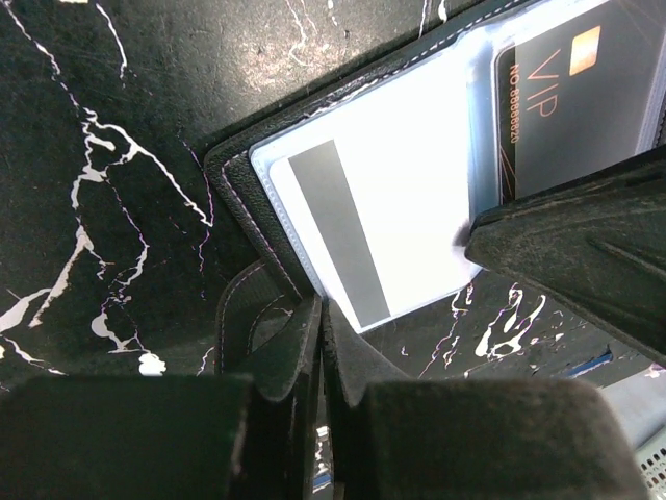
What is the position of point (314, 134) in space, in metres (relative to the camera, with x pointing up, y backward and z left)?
(0.030, -0.105, 0.003)

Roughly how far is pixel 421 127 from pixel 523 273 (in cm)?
5.6

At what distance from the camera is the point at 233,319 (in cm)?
14.0

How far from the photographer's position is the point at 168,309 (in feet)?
0.424

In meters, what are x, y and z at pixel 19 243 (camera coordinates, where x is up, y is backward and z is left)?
(0.002, -0.099, 0.075)

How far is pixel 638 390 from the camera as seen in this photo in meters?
0.421

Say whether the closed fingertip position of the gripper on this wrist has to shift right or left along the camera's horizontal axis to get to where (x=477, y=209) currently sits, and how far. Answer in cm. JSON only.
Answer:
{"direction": "right", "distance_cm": 5.4}

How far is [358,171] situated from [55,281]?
8.8 centimetres

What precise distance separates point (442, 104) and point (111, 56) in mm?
81

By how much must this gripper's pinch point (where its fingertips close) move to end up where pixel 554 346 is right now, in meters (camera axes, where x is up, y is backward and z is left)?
(-0.045, -0.125, -0.157)

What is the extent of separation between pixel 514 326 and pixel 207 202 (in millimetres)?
192

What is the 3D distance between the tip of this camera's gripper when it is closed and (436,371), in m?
0.112

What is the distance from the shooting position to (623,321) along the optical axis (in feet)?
0.389

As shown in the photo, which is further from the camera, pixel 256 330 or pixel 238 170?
pixel 256 330

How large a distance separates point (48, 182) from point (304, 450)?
0.268 ft

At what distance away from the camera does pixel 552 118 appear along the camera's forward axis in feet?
0.408

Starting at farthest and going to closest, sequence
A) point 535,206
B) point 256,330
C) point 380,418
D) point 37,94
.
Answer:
point 256,330 → point 535,206 → point 37,94 → point 380,418

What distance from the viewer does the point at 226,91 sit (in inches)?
3.77

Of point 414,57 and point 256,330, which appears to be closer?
point 414,57

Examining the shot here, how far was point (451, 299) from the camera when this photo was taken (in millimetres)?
187

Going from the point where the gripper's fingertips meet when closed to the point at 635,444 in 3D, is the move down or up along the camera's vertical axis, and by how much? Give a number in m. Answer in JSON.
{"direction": "down", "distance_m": 0.194}

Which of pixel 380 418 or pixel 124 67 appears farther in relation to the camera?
pixel 124 67

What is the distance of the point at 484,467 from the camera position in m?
0.030

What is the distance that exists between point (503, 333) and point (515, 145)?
0.138m

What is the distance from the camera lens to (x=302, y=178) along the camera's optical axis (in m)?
0.110

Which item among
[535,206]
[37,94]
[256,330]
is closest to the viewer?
[37,94]

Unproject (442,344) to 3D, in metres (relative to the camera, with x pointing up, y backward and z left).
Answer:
(-0.047, -0.211, -0.061)
